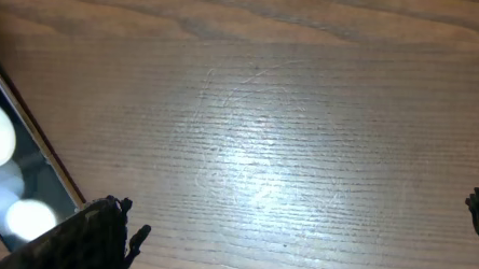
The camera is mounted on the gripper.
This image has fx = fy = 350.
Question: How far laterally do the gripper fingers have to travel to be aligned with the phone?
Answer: Left 19.4 centimetres

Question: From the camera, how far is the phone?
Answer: About 23.7 centimetres

